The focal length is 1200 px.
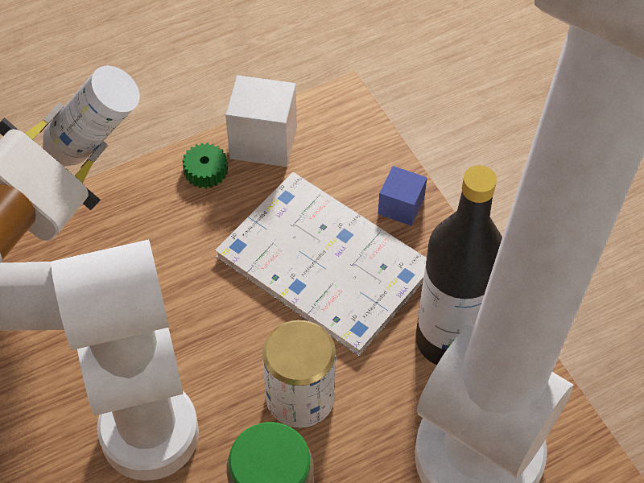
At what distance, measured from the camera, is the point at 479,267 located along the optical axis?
115.6 cm

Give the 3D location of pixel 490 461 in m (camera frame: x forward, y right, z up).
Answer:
(1.170, 0.165, -0.215)

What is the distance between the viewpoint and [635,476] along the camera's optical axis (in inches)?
49.20

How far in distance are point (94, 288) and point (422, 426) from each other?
1.347ft

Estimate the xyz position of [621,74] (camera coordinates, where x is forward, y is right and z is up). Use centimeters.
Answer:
(77.7, 19.4, 10.8)

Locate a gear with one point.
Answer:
(204, 165)

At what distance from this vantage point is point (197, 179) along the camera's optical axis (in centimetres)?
143.9

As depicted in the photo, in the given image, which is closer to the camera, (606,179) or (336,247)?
(606,179)

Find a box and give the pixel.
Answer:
(262, 121)

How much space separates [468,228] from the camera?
3.702 feet

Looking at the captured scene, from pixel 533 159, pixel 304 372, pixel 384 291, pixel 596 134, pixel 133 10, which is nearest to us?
pixel 596 134

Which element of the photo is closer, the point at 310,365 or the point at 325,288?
the point at 310,365

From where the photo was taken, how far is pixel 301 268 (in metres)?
1.371

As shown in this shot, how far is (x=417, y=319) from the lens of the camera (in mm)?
1352

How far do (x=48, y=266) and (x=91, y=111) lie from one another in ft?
0.758

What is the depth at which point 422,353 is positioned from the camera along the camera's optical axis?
1.327 m

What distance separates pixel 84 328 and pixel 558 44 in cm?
177.4

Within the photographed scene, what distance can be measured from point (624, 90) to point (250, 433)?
0.514 m

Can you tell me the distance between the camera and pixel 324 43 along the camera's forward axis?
2.557 m
